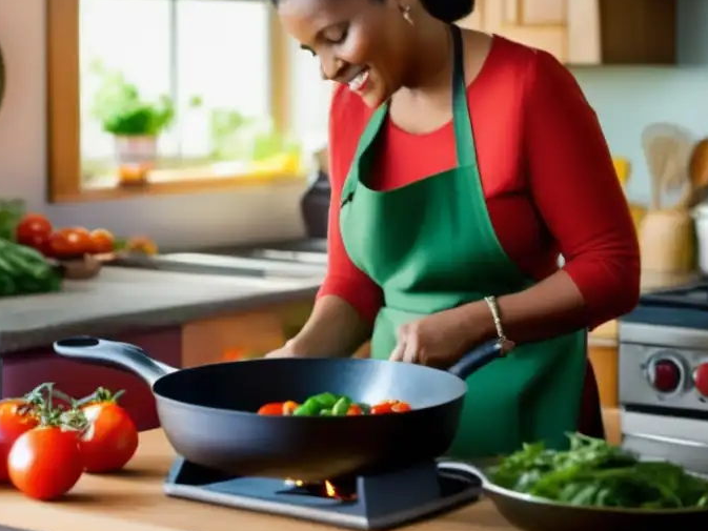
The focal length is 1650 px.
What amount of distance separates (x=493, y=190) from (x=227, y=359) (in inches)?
53.9

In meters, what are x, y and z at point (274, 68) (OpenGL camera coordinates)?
(-0.23, 0.57, -4.78)

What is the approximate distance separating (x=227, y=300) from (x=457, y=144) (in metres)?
1.22

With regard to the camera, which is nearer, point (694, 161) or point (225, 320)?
point (225, 320)

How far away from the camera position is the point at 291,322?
366 centimetres

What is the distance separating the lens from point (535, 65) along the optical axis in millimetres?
2226

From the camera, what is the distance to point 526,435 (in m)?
2.34

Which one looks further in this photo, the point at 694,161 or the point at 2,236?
the point at 694,161

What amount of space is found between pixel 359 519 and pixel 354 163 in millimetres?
776

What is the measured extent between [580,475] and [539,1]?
260 centimetres

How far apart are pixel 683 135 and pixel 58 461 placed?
2.82 metres

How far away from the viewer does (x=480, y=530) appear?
1.73 metres

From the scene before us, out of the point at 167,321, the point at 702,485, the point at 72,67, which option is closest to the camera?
the point at 702,485

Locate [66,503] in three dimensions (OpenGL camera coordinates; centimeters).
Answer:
(-32, -26, -183)

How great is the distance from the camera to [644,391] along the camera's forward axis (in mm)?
3503

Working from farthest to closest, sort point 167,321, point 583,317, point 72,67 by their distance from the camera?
1. point 72,67
2. point 167,321
3. point 583,317

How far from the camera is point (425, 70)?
2.30 meters

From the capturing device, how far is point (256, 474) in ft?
5.75

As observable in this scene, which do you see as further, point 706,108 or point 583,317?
point 706,108

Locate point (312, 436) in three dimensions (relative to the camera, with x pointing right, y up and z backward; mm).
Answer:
(-42, -175, -1693)

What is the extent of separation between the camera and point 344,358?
2156 millimetres

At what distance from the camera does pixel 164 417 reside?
1789mm

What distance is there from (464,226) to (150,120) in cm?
197
